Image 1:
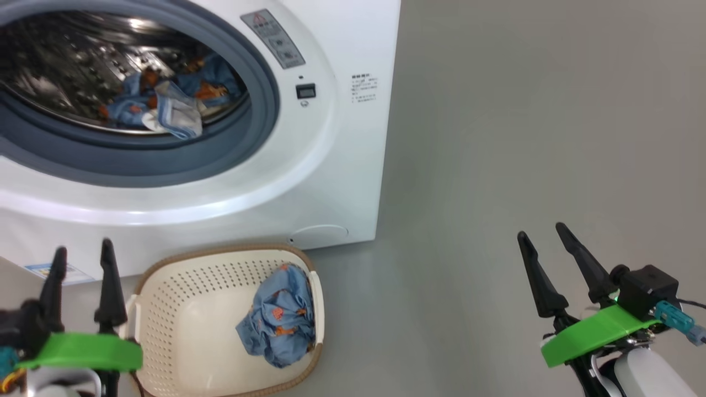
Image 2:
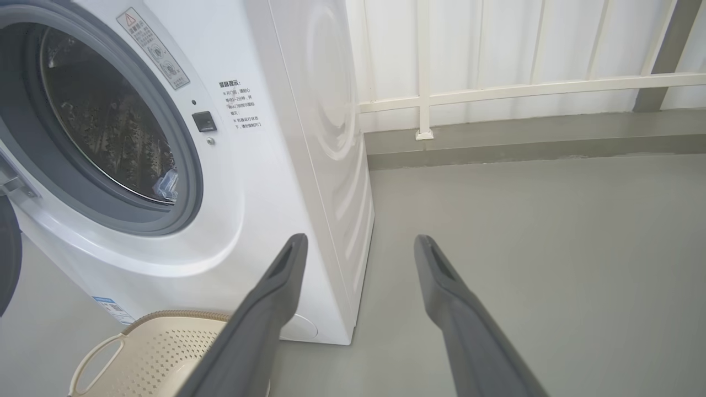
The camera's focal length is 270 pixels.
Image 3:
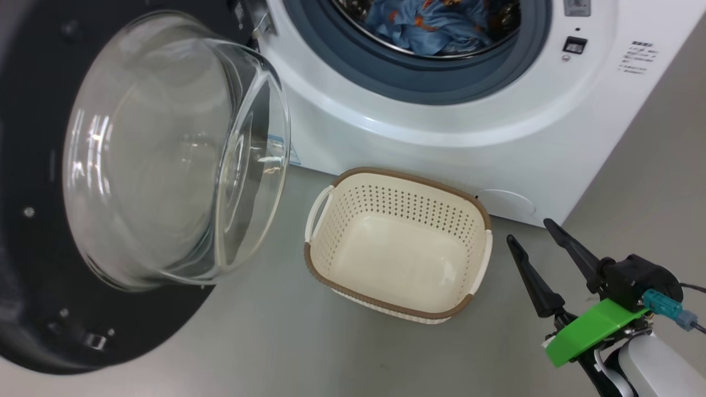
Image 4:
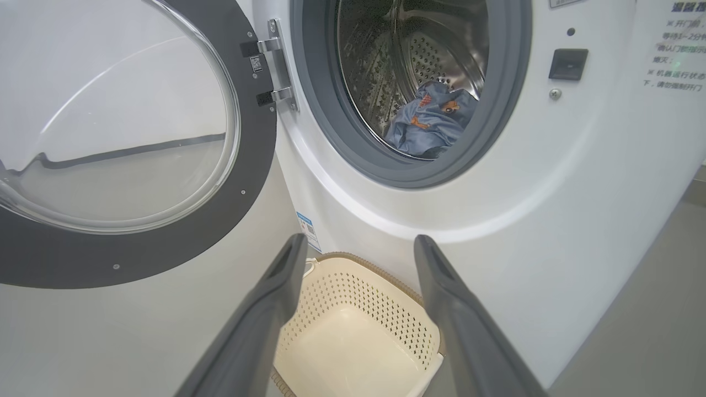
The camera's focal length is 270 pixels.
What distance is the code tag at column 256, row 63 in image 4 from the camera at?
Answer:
420 millimetres
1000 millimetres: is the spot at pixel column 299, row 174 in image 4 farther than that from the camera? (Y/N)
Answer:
N
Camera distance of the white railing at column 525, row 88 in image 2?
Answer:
1006 millimetres
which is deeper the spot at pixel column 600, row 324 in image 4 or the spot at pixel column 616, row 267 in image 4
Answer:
the spot at pixel column 600, row 324 in image 4
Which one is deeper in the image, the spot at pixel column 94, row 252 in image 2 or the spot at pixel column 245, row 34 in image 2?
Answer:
the spot at pixel column 94, row 252 in image 2
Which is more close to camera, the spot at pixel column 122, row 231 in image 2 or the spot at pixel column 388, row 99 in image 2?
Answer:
the spot at pixel column 122, row 231 in image 2
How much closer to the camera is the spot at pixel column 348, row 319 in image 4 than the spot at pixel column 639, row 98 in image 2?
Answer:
426 millimetres
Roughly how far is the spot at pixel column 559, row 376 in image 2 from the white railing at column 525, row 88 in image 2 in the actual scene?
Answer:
997 millimetres
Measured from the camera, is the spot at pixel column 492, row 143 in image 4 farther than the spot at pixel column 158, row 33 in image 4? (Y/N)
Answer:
N
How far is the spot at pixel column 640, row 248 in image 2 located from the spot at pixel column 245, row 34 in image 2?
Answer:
896 millimetres
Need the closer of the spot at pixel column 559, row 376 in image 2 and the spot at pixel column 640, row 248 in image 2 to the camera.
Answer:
the spot at pixel column 559, row 376 in image 2
